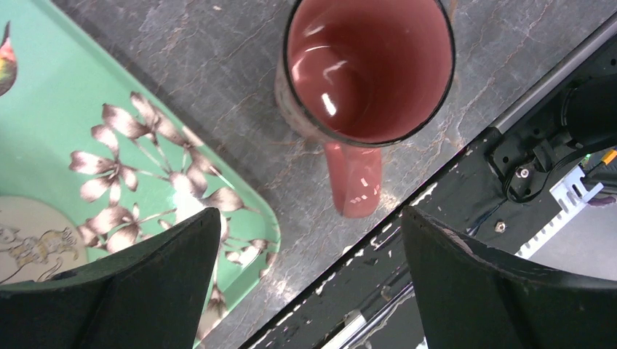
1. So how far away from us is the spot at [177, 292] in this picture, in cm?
Somewhere near 10.1 centimeters.
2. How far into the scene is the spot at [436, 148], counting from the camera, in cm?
Around 28.6 centimeters.
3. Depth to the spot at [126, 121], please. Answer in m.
That's 0.239 meters.
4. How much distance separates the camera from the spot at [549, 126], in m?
It's 0.292 meters away.
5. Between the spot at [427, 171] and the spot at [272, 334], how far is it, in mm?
Just about 203 millimeters.
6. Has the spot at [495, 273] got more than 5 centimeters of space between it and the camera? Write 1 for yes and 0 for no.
1
